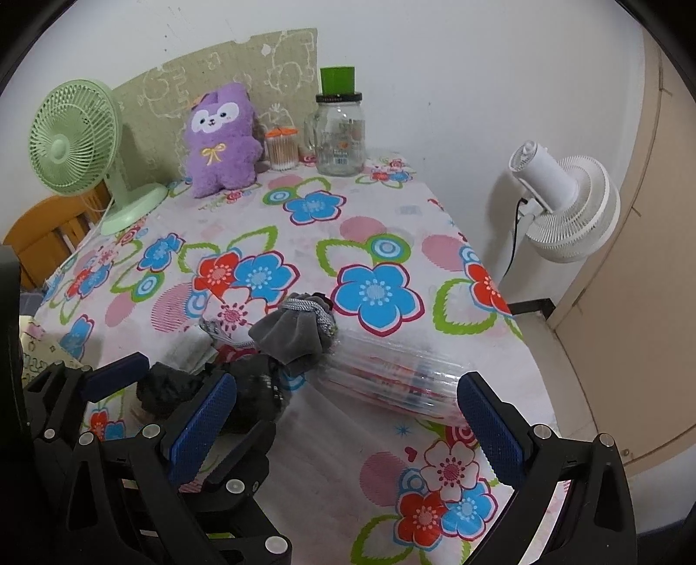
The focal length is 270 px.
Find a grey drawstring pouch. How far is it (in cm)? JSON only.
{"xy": [298, 332], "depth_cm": 17.2}
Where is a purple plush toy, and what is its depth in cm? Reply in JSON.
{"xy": [223, 155], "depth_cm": 36.1}
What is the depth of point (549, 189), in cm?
40.9
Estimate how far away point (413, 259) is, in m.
0.27
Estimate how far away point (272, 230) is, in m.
0.31
